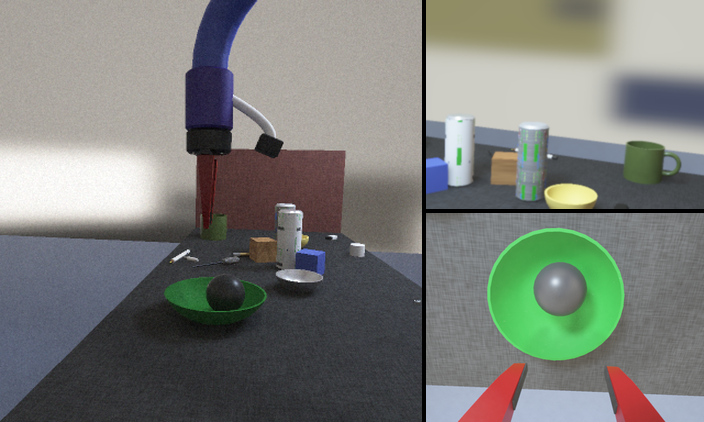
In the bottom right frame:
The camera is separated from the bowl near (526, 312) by 249 mm.
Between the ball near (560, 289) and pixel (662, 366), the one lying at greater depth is pixel (662, 366).
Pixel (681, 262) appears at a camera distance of 234 mm.
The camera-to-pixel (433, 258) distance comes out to 228 mm.
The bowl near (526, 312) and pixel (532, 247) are 83 mm apart.
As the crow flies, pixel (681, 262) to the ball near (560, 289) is 163 mm.
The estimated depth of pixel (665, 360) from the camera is 288 mm.
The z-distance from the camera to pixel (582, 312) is 253 mm.
